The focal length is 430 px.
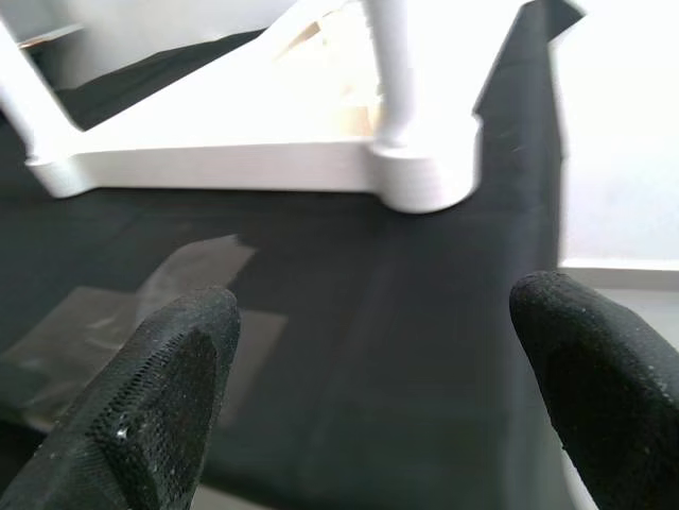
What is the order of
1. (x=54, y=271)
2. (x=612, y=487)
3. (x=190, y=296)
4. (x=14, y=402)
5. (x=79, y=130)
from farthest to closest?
(x=79, y=130), (x=54, y=271), (x=14, y=402), (x=190, y=296), (x=612, y=487)

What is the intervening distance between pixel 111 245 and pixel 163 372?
1.016 feet

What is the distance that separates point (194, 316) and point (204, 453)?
2.5cm

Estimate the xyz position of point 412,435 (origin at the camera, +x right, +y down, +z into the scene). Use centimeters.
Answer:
(2.8, 7.2, 16.6)

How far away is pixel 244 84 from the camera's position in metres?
0.482

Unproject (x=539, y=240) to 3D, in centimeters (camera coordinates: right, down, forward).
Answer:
(11.2, -0.5, 24.0)

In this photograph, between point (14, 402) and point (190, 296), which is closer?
point (190, 296)

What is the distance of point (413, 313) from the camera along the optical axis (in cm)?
21.3

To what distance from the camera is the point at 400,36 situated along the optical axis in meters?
0.214

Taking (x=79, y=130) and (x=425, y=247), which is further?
(x=79, y=130)

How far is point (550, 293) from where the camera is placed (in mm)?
84

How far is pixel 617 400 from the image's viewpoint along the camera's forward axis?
6.5cm

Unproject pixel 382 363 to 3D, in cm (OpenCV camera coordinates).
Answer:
(1.9, 5.1, 19.3)

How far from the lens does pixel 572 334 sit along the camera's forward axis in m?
0.076

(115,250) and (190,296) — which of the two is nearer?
(190,296)

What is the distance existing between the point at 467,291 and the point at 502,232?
0.050 m

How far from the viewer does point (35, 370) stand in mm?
241

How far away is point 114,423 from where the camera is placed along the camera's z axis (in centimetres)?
5.8

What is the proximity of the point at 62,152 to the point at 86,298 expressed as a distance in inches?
7.85

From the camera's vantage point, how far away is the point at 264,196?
0.344m

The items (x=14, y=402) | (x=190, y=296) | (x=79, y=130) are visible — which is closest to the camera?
(x=190, y=296)

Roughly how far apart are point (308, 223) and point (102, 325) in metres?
0.143

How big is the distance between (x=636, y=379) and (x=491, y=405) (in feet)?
0.381
